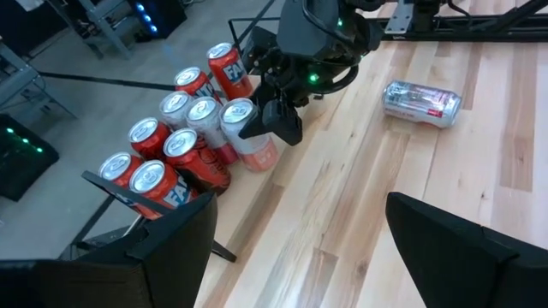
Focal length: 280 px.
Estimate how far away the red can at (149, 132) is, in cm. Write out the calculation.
Physical size ≈ 6.9 cm
Edge pixels: (143, 157), (153, 117)
Size in the image = √((153 - 143)² + (157 - 117)²) = 41 px
Distance from the camera = focal length · physical size / size in the image = 280 · 6.9 / 41 = 47.1 cm
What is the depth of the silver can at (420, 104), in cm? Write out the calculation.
Physical size ≈ 6.2 cm
Edge pixels: (417, 121), (425, 86)
Size in the image = √((425 - 417)² + (121 - 86)²) = 36 px
Distance from the camera = focal length · physical size / size in the image = 280 · 6.2 / 36 = 48.2 cm
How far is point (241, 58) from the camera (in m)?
0.569
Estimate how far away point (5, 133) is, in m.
1.945
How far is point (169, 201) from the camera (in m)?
0.393
